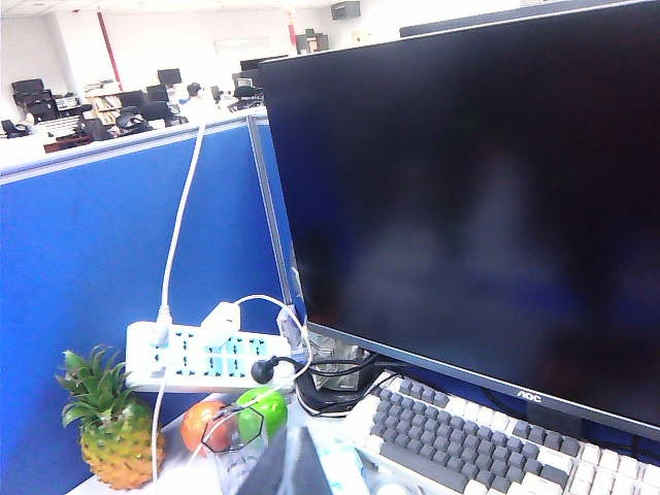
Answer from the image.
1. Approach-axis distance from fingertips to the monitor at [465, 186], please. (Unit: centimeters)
33.2 cm
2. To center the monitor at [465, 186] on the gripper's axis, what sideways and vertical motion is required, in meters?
Right by 0.120 m; down by 0.094 m
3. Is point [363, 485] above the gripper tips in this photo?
No
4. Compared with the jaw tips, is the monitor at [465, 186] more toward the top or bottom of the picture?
Top
